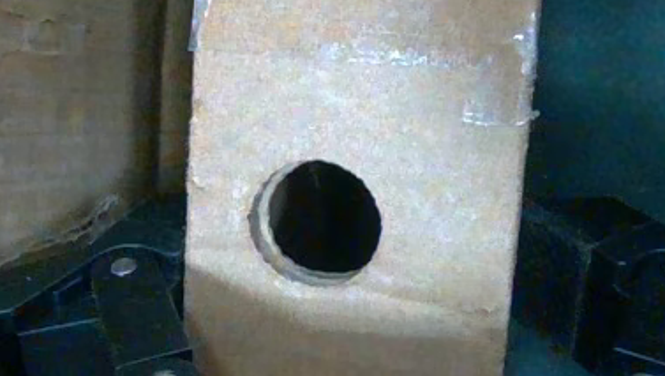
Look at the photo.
The camera is separated from the cardboard box at (364, 136) by 4.6 in.
Between the surface at (9, 16) and the surface at (175, 20), the nearer to the camera turns out to be the surface at (9, 16).
Judging by eye, the surface at (431, 193) is 4.6 in from the camera.
Of the surface at (2, 48) and the surface at (164, 71), the one sitting further away is the surface at (164, 71).
